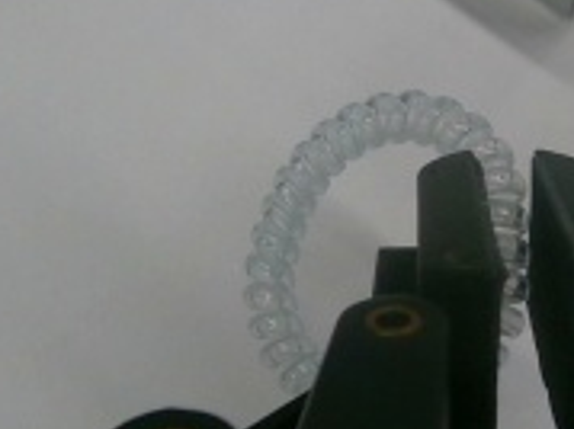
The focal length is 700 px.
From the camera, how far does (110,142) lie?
0.222m

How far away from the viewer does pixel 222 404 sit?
0.651 feet

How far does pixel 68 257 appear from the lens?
0.715ft

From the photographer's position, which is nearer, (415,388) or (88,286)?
(415,388)

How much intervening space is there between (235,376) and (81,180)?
7.4cm

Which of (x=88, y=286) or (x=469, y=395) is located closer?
(x=469, y=395)

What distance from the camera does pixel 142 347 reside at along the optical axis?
20.7 cm

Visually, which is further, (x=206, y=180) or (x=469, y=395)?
(x=206, y=180)

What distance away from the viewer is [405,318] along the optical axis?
7.4 cm

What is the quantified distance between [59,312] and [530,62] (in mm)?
152

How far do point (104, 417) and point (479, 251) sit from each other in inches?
6.09

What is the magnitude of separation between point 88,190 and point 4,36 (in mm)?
60

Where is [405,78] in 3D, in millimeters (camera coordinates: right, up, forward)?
(35, 40, 200)

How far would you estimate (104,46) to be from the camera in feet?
0.749

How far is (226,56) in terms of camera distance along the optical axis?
0.217 metres

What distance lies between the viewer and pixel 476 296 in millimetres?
75

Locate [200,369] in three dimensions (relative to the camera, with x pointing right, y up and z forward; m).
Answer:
(-0.022, -0.042, 0.202)

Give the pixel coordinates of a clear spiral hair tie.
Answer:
(296, 222)
